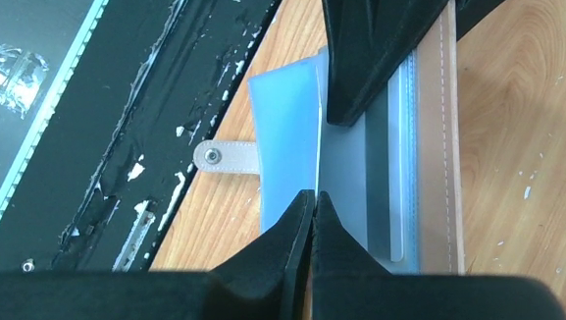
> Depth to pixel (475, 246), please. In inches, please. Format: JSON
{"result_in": 11}
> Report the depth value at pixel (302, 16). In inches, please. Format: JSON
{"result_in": 12}
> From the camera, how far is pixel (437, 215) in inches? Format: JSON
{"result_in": 5}
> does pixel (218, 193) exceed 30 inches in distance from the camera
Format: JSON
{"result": false}
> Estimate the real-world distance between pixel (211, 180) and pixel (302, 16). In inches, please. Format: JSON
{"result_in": 5}
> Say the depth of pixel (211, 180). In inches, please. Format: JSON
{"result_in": 12}
